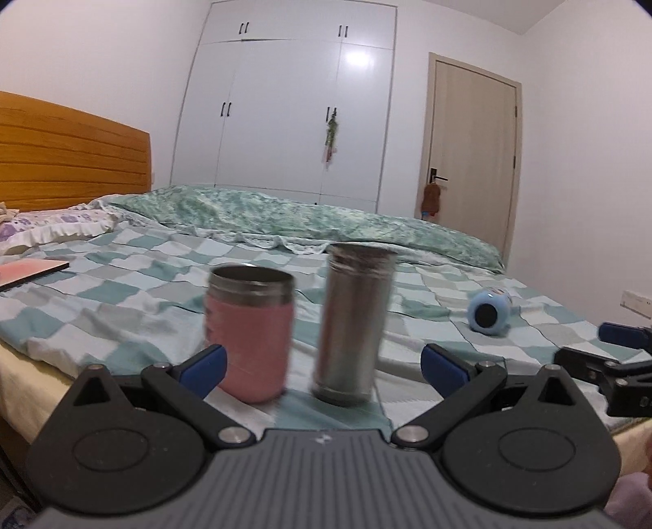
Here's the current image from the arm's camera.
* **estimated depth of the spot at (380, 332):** 0.27 meters.
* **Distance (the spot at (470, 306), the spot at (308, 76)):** 2.27 meters.
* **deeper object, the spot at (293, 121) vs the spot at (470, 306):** The spot at (293, 121).
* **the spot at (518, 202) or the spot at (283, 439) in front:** The spot at (283, 439).
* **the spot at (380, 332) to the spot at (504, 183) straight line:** 2.53 meters.
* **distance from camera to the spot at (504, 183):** 2.18 meters.
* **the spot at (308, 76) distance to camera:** 2.06 meters.
